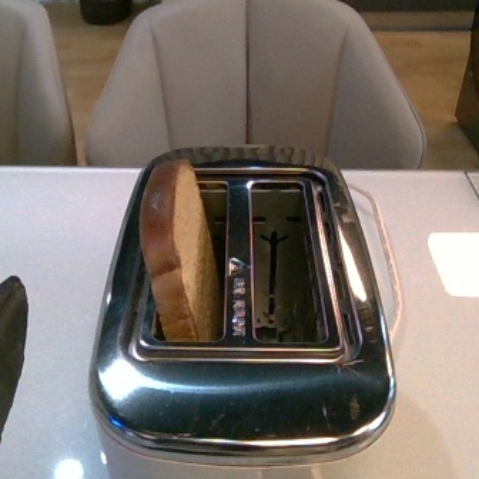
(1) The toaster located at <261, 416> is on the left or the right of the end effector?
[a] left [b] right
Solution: b
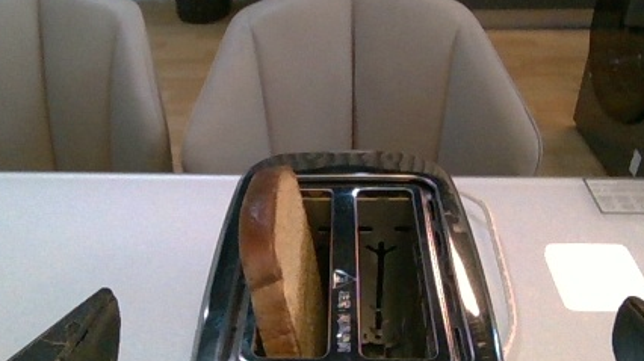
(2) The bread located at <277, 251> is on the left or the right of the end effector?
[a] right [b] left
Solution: b
